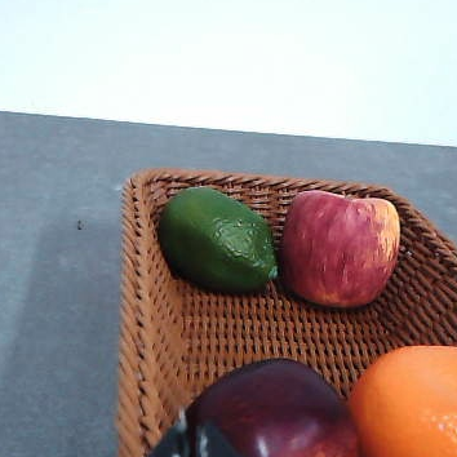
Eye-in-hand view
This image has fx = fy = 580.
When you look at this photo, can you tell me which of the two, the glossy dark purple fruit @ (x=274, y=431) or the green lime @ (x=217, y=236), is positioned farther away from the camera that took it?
green lime
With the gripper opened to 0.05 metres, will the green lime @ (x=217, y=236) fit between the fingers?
no
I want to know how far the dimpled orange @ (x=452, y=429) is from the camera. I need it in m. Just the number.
0.212
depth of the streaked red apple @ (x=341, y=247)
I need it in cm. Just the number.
33.5
